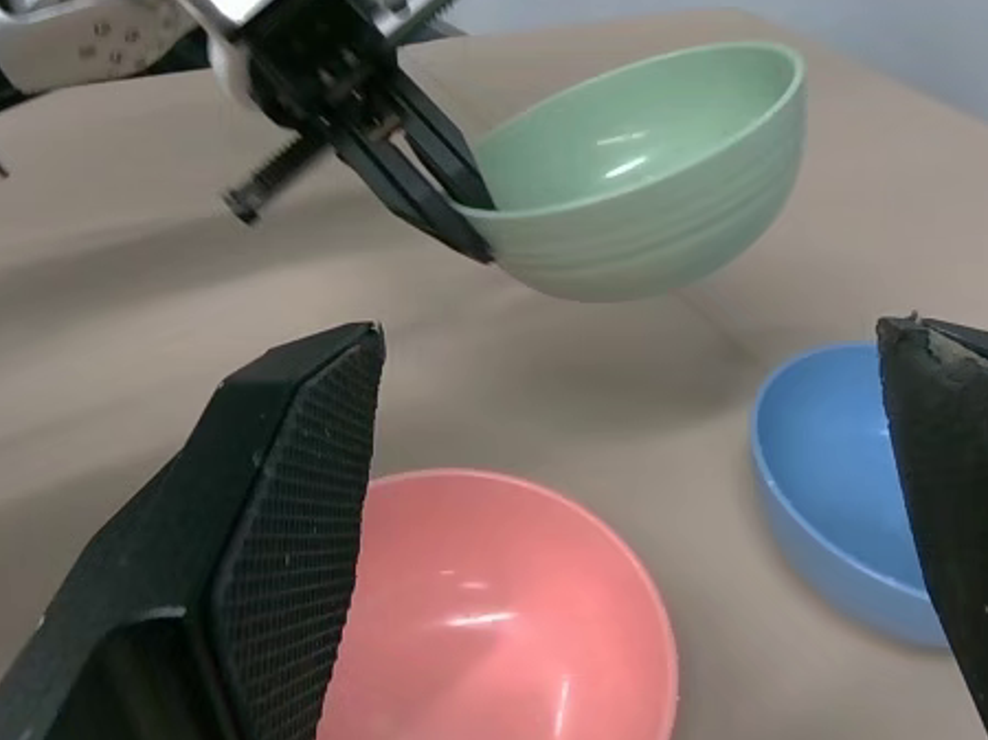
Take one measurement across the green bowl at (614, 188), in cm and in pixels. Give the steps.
Actual size ~ 11.6 cm
Opposite edges: (482, 233), (805, 125)
Apparent size = sqrt((805 - 482)**2 + (233 - 125)**2) = 341 px
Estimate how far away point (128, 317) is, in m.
0.426
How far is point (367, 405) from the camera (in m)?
0.097
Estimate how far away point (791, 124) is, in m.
0.289
